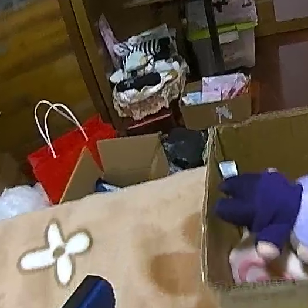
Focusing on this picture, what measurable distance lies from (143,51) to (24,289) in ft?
3.428

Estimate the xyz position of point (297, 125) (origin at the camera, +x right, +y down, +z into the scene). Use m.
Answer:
(0.108, -0.022, 0.260)

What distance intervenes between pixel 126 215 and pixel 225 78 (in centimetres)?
96.9

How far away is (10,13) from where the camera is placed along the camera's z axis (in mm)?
1219

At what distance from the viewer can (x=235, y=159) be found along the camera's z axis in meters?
0.289

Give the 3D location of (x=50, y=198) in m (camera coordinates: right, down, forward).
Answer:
(-0.263, 0.103, 0.879)

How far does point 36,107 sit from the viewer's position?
135.1 cm

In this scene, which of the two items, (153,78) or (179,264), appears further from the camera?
(153,78)

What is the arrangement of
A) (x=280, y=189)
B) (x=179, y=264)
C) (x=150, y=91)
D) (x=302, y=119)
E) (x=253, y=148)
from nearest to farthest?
1. (x=280, y=189)
2. (x=302, y=119)
3. (x=253, y=148)
4. (x=179, y=264)
5. (x=150, y=91)

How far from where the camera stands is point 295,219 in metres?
0.191

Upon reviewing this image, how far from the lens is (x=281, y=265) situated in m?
0.204

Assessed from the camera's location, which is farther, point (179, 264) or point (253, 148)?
point (179, 264)

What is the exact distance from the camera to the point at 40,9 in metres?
1.211

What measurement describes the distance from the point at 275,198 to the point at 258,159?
3.73 inches

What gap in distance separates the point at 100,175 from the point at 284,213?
735 mm

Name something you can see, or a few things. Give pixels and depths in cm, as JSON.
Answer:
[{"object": "red bag", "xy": [69, 156], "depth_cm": 84.9}]

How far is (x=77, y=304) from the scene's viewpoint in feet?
0.308

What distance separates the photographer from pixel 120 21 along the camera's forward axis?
139.1 centimetres
